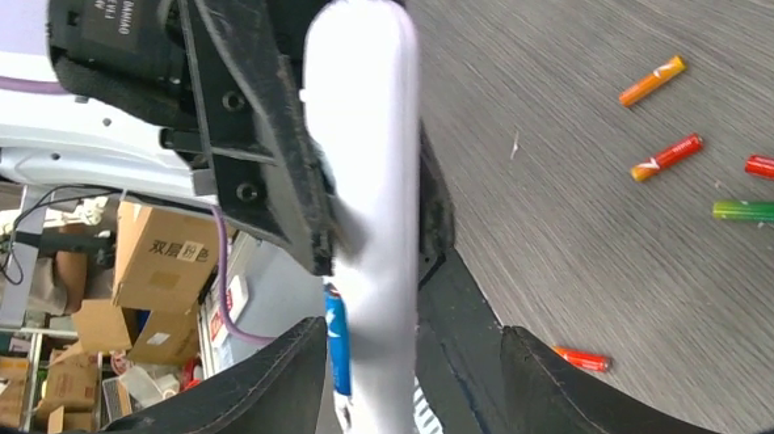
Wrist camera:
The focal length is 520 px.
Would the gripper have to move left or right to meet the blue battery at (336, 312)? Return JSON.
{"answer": "left"}
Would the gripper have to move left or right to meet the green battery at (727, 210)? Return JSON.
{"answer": "right"}
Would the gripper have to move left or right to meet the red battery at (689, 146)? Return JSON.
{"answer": "right"}
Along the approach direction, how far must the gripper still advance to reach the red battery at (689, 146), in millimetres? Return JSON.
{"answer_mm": 167}
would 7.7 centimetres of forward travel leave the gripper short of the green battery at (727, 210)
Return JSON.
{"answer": true}
